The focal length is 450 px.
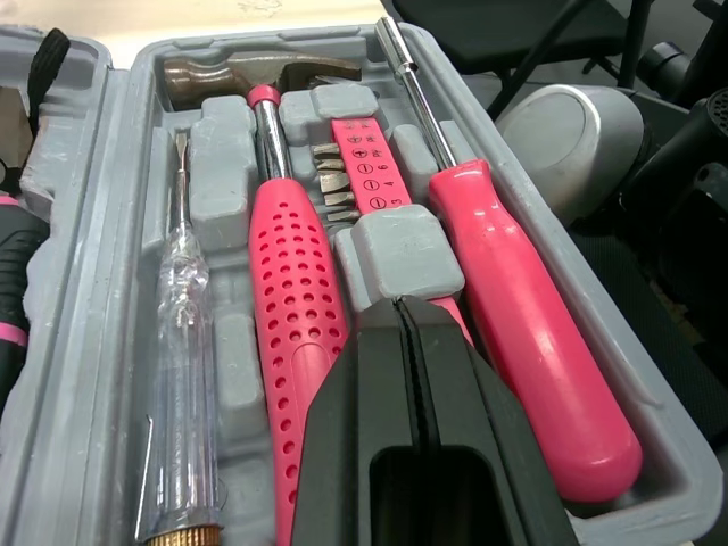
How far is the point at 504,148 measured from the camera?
5.73 inches

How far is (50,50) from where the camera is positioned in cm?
16.4

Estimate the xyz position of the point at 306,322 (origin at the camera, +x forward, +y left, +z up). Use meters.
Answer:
(0.100, 0.013, -0.011)

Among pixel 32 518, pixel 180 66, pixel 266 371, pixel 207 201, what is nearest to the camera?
pixel 32 518

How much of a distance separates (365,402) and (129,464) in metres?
0.054

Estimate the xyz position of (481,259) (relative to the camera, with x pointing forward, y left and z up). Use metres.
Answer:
(0.111, -0.029, 0.003)

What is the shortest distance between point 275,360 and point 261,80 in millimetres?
118

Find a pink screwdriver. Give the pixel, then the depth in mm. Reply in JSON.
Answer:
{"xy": [511, 307], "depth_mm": 102}

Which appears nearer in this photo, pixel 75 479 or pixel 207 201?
pixel 75 479

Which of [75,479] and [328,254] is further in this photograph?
[328,254]

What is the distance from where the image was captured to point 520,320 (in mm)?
100

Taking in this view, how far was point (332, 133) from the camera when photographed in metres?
0.150

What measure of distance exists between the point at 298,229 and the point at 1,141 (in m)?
0.098

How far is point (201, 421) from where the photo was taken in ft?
0.302

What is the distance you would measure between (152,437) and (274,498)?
1.08 inches

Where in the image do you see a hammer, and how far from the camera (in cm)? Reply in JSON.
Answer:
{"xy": [245, 79], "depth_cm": 16.8}

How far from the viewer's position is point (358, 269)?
11.3 centimetres

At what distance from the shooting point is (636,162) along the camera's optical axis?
0.739 feet

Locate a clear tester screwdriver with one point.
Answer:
(181, 375)

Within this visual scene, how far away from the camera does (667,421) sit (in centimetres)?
8.8
